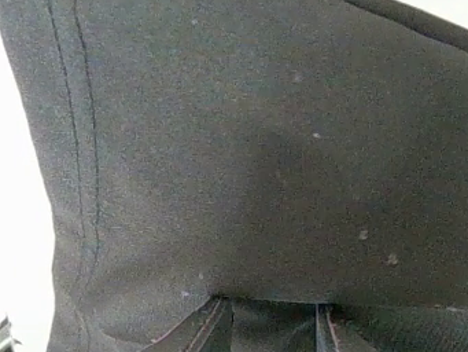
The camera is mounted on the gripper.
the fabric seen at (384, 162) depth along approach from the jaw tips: 2 cm.
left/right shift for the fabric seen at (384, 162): Right by 3 cm.
